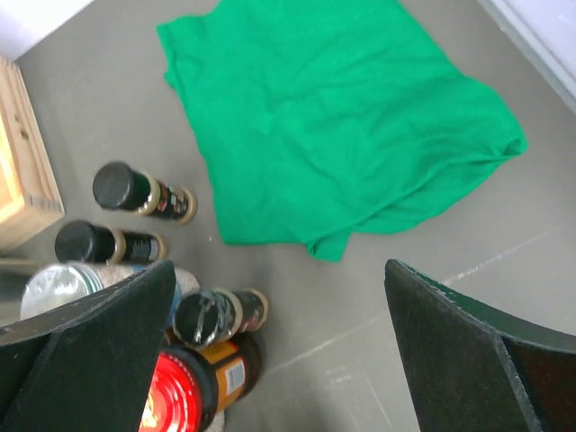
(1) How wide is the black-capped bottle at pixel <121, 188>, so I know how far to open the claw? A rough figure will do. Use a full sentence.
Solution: The real-world width of the black-capped bottle at pixel <121, 188> is close to 0.04 m.
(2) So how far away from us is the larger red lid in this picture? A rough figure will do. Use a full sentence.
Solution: As far as I can tell, the larger red lid is 0.21 m from the camera.
